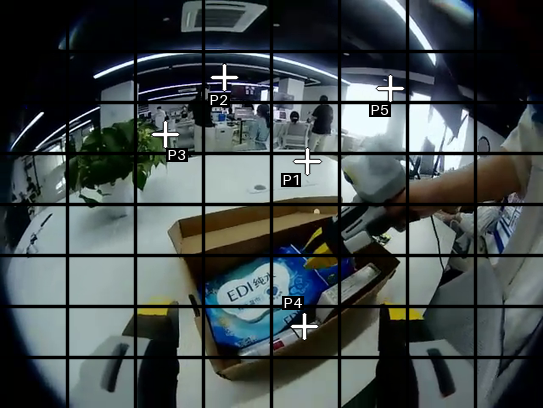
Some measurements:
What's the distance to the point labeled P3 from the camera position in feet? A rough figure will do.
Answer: About 7 feet.
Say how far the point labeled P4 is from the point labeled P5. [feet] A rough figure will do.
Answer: About 17 feet.
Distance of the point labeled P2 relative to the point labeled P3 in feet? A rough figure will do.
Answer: About 13 feet.
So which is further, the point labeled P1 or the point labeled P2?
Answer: The point labeled P2.
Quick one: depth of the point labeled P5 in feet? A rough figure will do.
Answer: About 10 feet.
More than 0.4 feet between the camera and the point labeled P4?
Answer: Yes.
